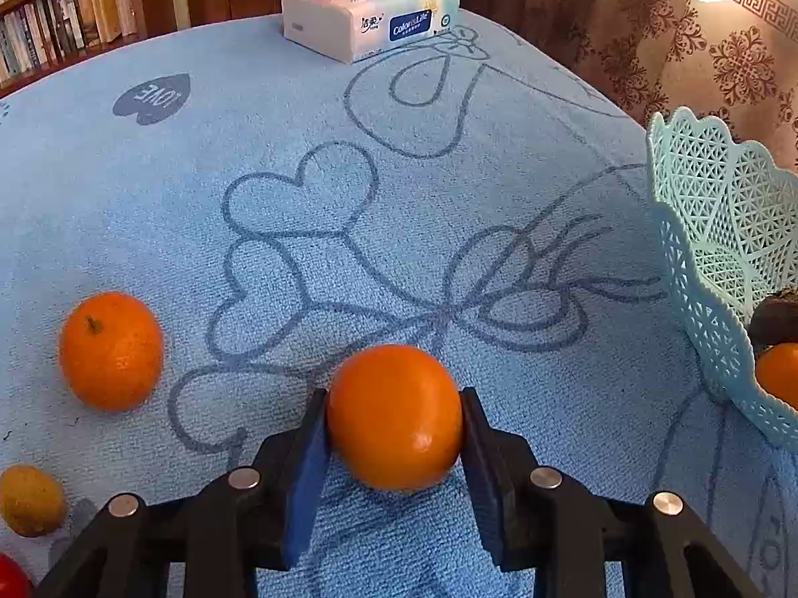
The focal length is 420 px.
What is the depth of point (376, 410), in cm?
9.9
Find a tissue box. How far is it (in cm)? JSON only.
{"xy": [370, 21], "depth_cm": 25.5}
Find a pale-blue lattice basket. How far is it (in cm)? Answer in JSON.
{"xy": [729, 227], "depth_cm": 20.0}
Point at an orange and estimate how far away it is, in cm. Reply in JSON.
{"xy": [394, 419], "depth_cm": 9.8}
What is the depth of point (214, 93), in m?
0.236
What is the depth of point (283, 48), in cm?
28.5
